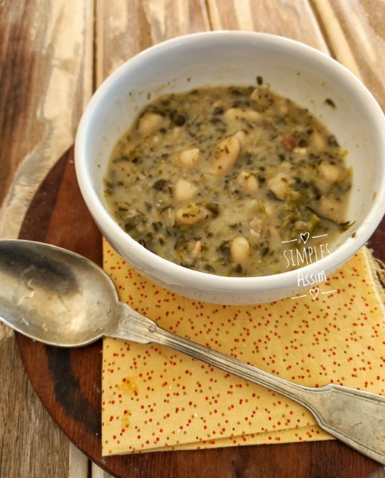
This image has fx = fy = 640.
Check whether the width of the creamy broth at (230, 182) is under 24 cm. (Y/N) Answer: Y
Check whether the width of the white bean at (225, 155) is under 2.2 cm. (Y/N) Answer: Y
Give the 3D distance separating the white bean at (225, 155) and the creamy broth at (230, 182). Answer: 1.2 cm
